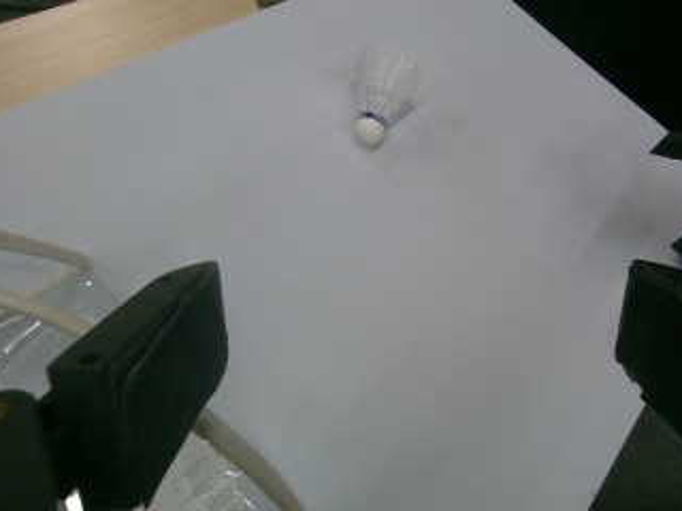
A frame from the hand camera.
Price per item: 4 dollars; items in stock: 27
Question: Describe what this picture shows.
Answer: A white shuttlecock lies on a pale surface, with two dark gripper fingers at the sides and a clear plastic item with beige tubing or handles at the lower left.

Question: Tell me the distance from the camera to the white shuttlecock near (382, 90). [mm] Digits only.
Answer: 398

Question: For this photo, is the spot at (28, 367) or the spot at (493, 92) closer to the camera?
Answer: spot at (28, 367)

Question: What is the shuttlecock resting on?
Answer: A plain white surface

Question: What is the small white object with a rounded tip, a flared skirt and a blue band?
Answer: Shuttlecock

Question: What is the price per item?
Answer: The price per item is 4 dollars.

